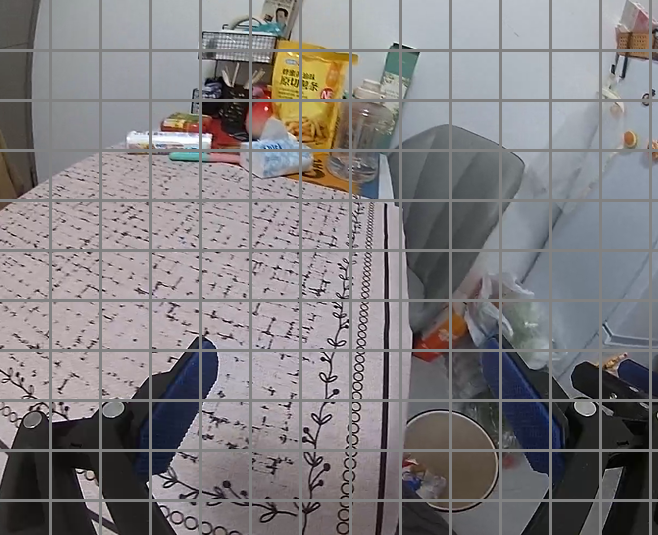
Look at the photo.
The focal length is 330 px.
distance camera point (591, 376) 151mm, roughly.
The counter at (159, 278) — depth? I'd estimate 359mm.
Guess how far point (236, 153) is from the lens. I'd say 713mm.
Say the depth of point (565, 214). Close to 1011mm.
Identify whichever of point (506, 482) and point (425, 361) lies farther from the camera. Point (425, 361) is the more distant one.
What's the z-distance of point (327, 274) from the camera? It's about 443mm away.
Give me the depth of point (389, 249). I'd estimate 531mm.
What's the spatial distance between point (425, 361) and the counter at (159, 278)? Straight line: 1198mm.
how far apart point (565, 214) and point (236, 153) It's about 1142mm.
